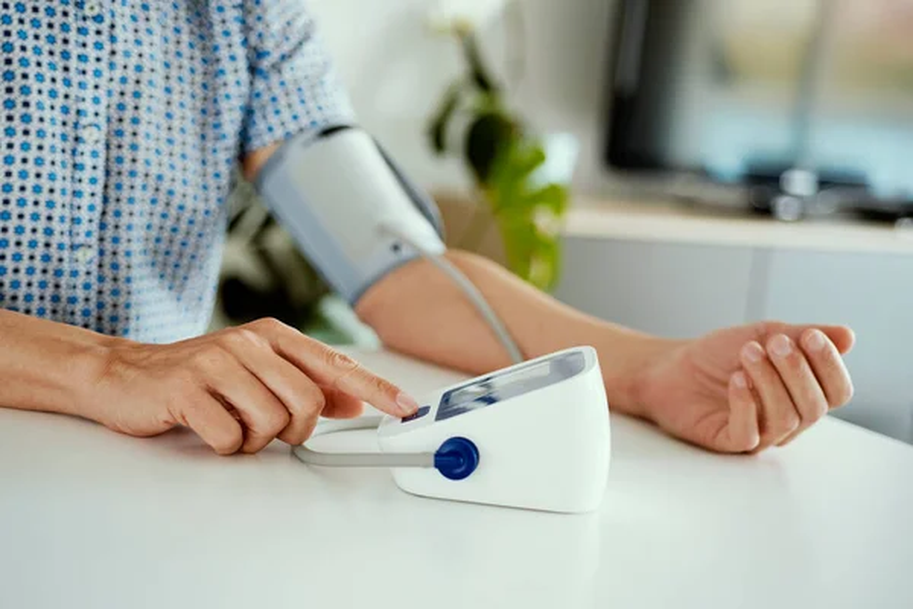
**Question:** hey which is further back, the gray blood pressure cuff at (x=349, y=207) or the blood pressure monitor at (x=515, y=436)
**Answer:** The gray blood pressure cuff.

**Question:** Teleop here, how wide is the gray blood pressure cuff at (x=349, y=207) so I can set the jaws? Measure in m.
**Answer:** 0.125 m.

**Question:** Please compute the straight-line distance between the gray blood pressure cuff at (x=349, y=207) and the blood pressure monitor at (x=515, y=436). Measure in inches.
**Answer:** 14.8 in.

